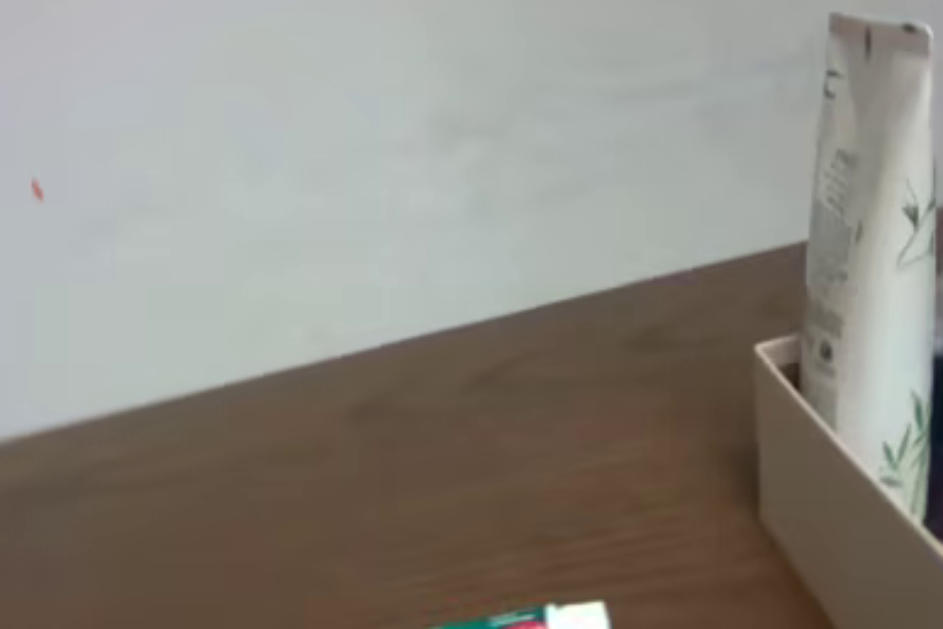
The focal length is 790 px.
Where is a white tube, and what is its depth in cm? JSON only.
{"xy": [873, 184], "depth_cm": 23.6}
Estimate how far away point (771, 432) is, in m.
0.330
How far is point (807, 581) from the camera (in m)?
0.325
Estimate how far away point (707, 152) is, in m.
0.595
